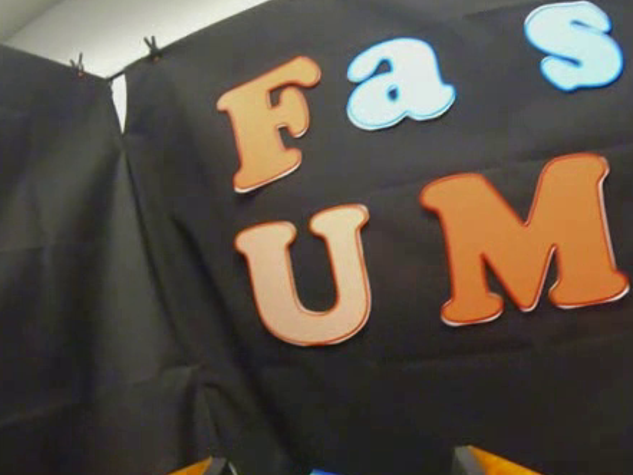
the spot at pixel (534, 178) depth (from camera): 889 mm.
distance from camera to the spot at pixel (29, 128): 1038 mm.
the spot at pixel (124, 29) or the spot at pixel (305, 92) nearer camera: The spot at pixel (305, 92).
which nearer the spot at pixel (270, 409) or the spot at pixel (452, 98): The spot at pixel (452, 98).
lens-to-spot at pixel (290, 313) distance: 1122 mm.
Euclidean distance the spot at pixel (452, 98) to the spot at pixel (534, 178): 279 mm.
d(the spot at pixel (29, 128), the spot at pixel (305, 92)): 733 mm.
the spot at pixel (270, 409)–the spot at pixel (124, 29) distance: 1758 mm.
